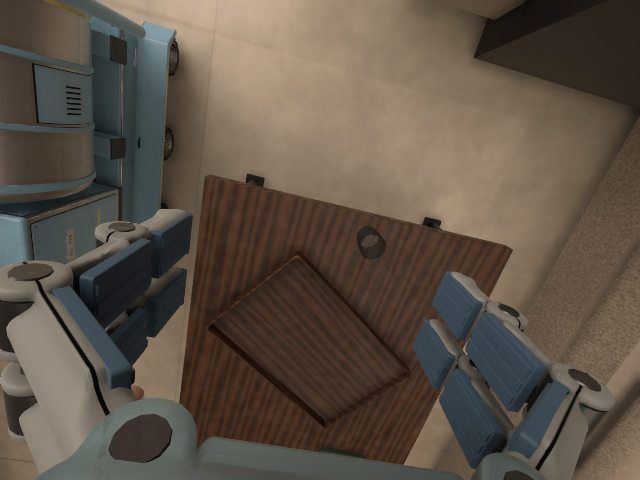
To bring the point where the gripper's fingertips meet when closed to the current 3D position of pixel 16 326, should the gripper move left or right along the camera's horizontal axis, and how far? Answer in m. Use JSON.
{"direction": "left", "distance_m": 0.061}

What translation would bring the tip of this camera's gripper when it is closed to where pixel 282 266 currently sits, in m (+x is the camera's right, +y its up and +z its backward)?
(-0.102, -0.052, -0.693)

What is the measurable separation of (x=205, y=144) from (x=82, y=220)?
20.10 inches

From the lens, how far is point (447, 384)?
125 mm

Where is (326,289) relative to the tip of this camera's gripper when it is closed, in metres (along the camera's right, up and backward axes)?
(0.023, -0.127, -0.757)

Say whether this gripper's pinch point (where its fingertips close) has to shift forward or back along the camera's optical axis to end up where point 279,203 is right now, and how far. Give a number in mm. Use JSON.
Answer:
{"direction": "forward", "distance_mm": 669}

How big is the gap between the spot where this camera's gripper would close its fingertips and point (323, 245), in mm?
716

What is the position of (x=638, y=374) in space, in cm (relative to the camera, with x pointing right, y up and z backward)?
(108.9, -46.0, -102.3)

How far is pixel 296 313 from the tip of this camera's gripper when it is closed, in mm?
815

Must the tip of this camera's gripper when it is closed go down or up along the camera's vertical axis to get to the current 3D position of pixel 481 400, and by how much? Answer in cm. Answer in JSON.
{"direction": "down", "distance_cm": 3.6}

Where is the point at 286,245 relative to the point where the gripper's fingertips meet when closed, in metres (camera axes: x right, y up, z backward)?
(-0.093, 0.007, -0.713)

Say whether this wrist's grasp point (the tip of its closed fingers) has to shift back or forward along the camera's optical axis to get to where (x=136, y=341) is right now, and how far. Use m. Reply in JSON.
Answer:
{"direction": "back", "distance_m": 0.042}

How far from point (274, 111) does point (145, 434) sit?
1200mm

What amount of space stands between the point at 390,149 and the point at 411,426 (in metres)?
1.063

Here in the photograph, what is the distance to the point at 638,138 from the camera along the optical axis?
1083 millimetres

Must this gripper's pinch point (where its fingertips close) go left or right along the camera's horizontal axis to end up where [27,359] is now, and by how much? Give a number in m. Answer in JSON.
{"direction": "left", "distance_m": 0.054}

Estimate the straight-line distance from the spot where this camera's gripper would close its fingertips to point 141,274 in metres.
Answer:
0.075

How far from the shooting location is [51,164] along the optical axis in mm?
658

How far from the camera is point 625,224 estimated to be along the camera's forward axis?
3.486ft

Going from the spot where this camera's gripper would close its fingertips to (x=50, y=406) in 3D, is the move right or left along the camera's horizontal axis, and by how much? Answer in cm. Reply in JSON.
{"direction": "left", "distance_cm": 4.3}
